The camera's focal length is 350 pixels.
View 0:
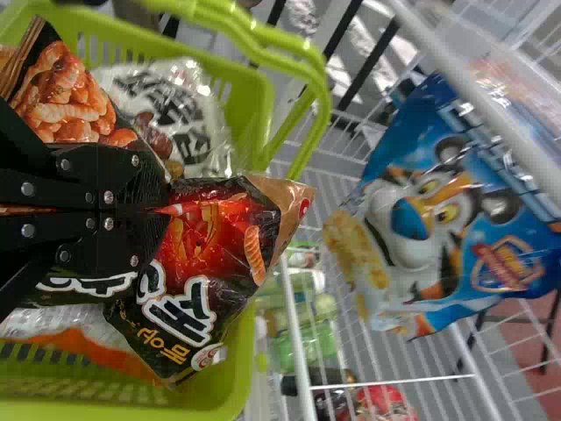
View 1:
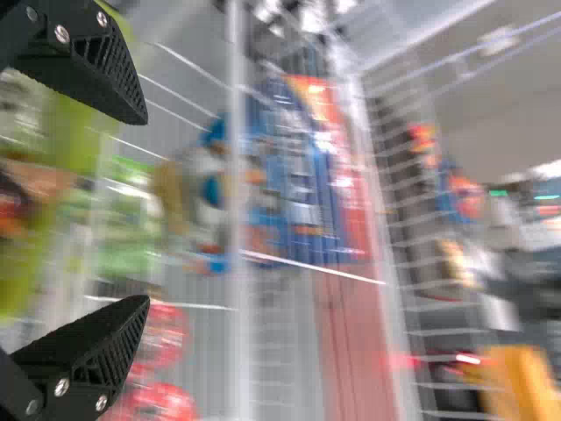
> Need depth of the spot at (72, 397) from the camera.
9.9 cm.
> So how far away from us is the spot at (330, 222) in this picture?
44.6 cm.
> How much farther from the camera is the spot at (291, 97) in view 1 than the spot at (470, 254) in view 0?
14.3 cm.
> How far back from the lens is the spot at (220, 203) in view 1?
46.5 cm.
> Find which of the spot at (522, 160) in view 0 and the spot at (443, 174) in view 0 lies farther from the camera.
The spot at (443, 174) in view 0.
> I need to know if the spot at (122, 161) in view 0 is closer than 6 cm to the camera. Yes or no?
No.
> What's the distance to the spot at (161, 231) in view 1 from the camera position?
49.9 cm.
